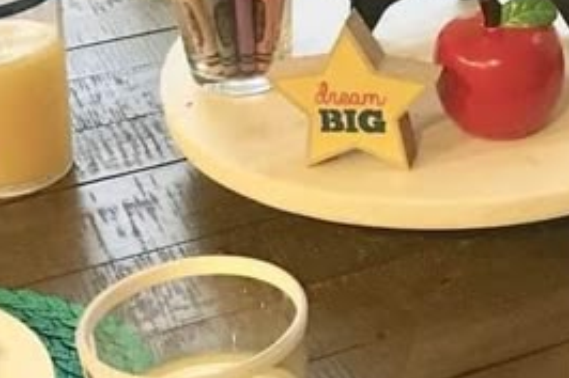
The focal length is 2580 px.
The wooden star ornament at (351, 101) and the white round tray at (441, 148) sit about 0.06 m from each other.
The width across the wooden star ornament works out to 0.07 m.
